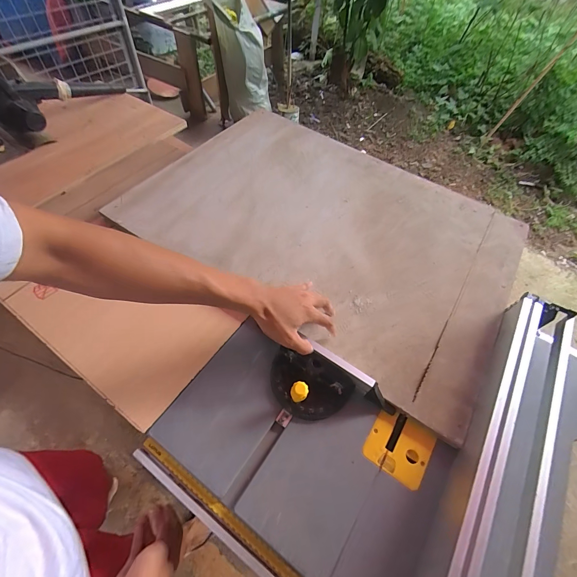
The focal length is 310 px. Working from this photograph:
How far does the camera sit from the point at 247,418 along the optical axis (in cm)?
50.3

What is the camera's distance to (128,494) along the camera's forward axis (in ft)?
3.713

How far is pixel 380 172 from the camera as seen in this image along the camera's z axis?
86.0cm

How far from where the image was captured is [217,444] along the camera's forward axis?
0.482 meters

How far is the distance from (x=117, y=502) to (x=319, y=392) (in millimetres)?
1089

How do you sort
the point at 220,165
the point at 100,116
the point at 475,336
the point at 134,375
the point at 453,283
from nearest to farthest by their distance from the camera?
the point at 134,375 < the point at 475,336 < the point at 453,283 < the point at 220,165 < the point at 100,116

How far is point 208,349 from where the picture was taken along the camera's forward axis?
0.560 metres

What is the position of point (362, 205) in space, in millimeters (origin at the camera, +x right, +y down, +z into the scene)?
(187, -208, 766)

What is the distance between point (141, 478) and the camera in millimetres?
1169

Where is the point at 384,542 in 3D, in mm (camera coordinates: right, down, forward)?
(131, 349, 419)

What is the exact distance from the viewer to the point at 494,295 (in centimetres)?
64.0

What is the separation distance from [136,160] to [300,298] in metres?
0.694

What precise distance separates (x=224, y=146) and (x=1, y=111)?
63.9 cm

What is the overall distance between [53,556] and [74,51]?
2195mm

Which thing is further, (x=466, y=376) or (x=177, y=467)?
(x=466, y=376)

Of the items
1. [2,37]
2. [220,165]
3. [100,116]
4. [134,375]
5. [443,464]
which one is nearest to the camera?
[443,464]

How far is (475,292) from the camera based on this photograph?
2.089 feet

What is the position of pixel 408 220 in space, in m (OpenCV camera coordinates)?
(0.298, -0.169, 0.759)

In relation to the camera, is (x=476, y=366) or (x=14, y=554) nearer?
(x=14, y=554)

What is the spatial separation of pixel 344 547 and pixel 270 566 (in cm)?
10.4

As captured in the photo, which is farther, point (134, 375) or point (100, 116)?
point (100, 116)

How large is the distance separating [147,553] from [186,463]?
4.82 inches

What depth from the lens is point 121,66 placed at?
1766 millimetres
